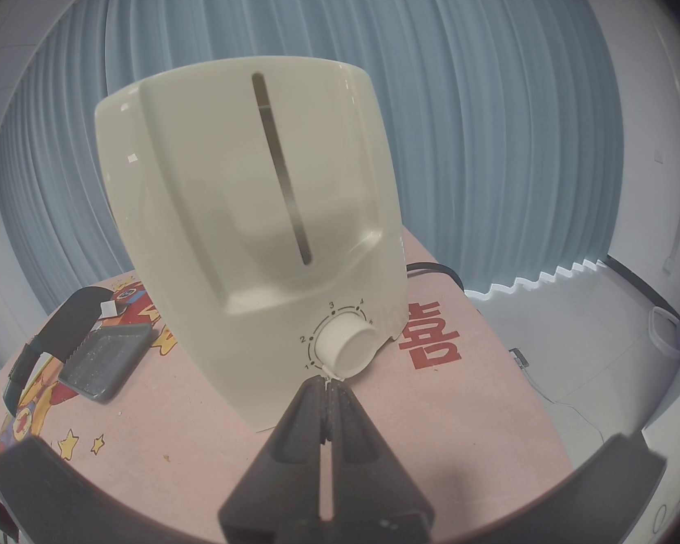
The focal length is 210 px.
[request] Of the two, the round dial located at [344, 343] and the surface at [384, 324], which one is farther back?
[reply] the surface at [384, 324]
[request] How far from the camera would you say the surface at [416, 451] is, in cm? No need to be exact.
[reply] roughly 8 cm
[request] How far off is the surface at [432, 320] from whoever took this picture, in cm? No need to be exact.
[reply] roughly 15 cm
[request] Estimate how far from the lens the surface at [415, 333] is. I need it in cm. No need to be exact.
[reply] roughly 14 cm
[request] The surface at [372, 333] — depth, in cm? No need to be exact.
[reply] roughly 10 cm
